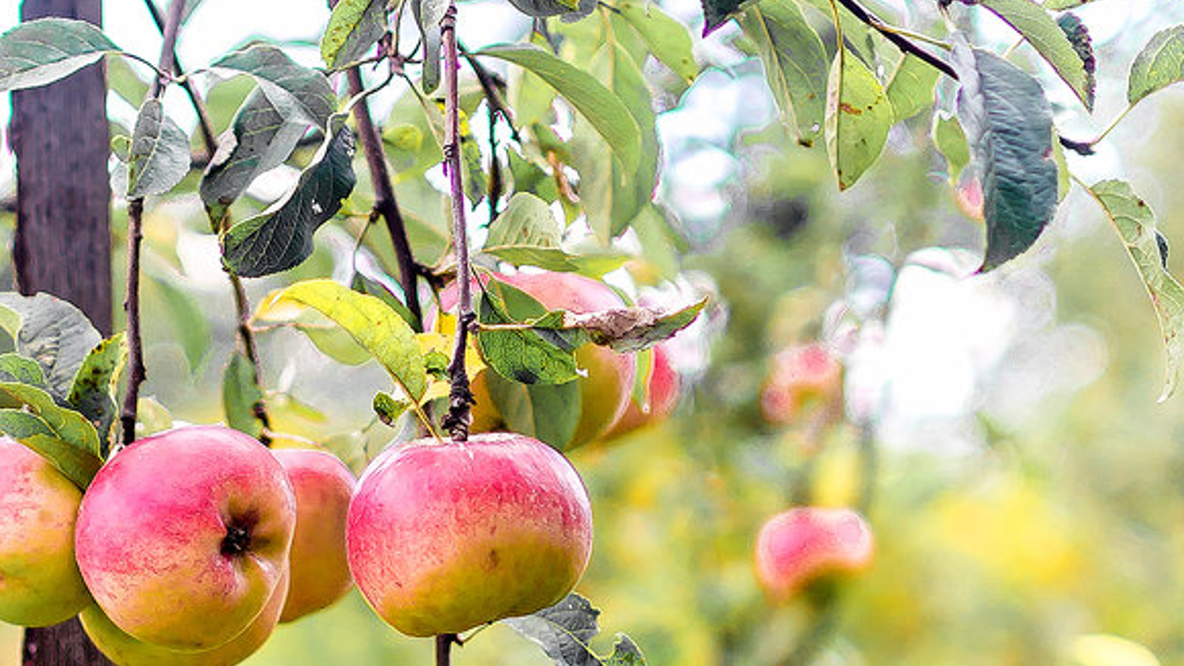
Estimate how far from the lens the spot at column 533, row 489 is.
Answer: 0.676 m.
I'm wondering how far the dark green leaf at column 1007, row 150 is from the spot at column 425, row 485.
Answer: 0.188 m.
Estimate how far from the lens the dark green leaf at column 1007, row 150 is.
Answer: 0.631 m.
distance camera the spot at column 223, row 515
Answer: 0.700 m.
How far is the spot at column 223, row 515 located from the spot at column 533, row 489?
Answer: 0.096 m.
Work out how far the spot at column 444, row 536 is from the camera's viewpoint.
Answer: 0.666 m.
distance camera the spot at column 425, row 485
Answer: 0.673 m.
